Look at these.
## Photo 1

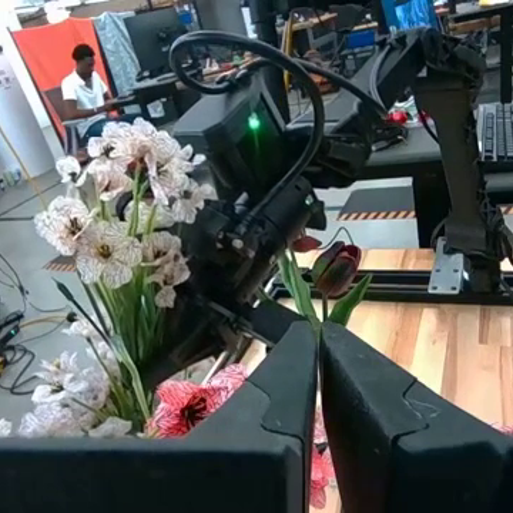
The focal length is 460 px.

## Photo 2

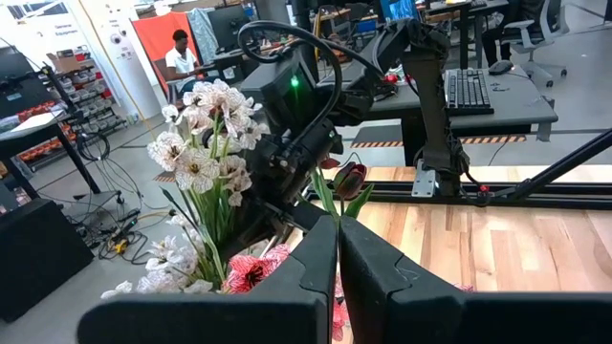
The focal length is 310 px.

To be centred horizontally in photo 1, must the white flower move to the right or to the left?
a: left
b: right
b

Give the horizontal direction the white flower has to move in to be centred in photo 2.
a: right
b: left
a

